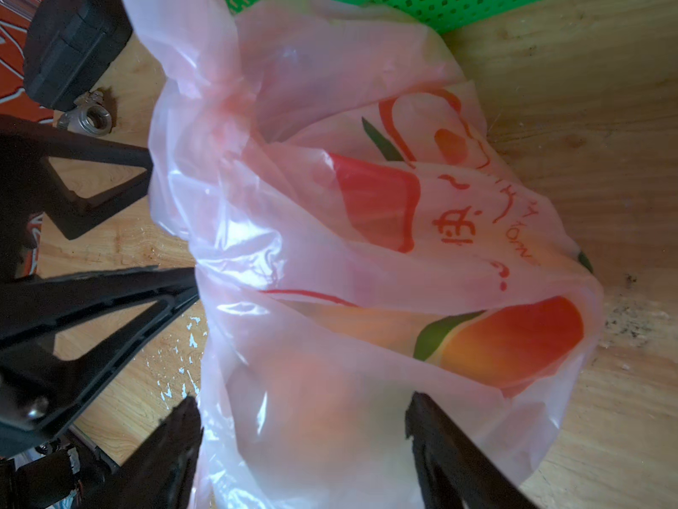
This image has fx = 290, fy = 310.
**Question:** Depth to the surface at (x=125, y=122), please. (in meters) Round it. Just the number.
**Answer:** 0.42

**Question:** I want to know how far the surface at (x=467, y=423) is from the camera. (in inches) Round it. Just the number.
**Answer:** 4

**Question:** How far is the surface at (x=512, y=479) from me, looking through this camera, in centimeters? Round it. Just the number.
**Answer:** 12

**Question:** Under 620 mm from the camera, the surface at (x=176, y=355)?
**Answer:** yes

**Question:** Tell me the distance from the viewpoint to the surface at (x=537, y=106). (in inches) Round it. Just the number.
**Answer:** 8

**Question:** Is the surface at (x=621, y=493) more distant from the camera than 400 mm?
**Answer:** no

